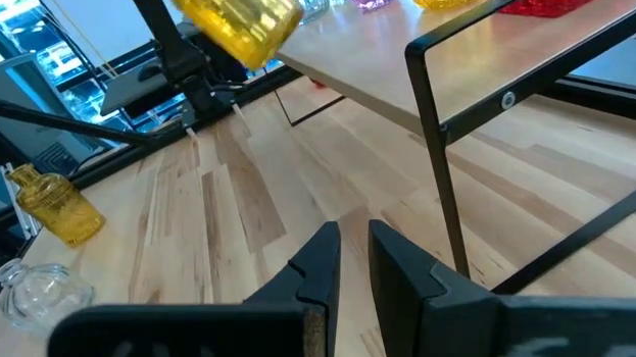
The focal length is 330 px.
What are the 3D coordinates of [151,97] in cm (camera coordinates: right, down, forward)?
(-49.3, -24.1, 97.9)

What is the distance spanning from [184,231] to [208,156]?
0.625 ft

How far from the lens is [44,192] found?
18.12 inches

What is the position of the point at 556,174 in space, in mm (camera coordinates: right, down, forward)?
(202, -3, 275)

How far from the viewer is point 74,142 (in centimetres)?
171.3

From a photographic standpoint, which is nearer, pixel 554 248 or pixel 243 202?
pixel 554 248

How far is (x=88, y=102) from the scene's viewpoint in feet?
10.084

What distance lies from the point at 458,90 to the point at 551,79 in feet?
0.130

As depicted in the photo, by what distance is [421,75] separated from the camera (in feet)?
0.400

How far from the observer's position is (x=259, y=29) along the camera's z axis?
0.752 feet

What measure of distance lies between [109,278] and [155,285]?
8.6 centimetres

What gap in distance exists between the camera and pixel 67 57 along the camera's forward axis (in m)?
2.895

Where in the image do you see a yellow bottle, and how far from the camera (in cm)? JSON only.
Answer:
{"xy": [59, 204], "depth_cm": 47.2}

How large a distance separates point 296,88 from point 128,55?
9.547ft

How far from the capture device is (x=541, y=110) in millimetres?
346

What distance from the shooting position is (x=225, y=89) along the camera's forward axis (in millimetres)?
746

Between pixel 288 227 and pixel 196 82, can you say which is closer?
pixel 288 227

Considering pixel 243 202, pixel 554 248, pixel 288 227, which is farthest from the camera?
pixel 243 202
